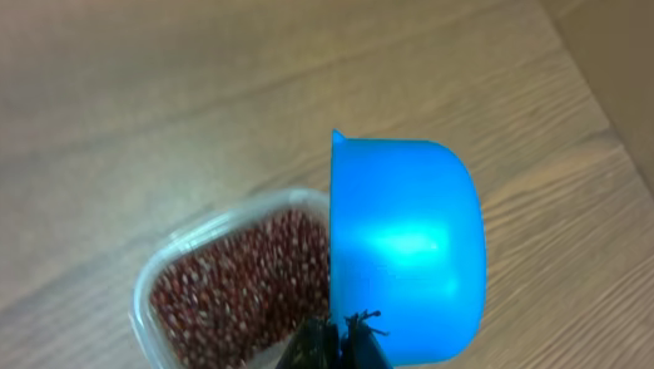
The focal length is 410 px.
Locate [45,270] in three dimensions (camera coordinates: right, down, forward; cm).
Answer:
(-20.9, 6.4, 30.9)

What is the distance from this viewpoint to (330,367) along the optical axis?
7.0 cm

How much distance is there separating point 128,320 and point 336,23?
0.344m

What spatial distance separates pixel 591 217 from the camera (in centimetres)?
47.4

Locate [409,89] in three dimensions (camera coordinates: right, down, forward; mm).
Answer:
(90, -103, 443)

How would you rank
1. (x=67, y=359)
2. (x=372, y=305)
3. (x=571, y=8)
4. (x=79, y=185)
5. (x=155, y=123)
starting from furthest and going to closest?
(x=571, y=8) > (x=155, y=123) > (x=79, y=185) > (x=67, y=359) > (x=372, y=305)

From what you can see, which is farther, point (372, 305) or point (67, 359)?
point (67, 359)

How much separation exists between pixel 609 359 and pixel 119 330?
1.621 feet

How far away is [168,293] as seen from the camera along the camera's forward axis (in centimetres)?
28.0

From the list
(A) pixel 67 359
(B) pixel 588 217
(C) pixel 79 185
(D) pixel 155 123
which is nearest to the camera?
(A) pixel 67 359

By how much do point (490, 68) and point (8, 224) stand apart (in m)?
0.498

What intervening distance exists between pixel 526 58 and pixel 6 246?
22.33 inches

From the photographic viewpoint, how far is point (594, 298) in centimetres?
44.7

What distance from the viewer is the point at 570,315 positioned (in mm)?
432

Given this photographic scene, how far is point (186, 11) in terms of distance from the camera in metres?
0.392

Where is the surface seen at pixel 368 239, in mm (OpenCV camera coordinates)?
(10, 13, 98)

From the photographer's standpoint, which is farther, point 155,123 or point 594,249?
point 594,249

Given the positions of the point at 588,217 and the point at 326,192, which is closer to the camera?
the point at 326,192

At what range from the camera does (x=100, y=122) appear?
1.134ft

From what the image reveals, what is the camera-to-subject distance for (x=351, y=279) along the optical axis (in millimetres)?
97

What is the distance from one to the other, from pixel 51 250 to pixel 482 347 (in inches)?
15.25

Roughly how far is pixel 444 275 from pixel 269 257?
0.237m

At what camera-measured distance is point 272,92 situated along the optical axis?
39.6 centimetres
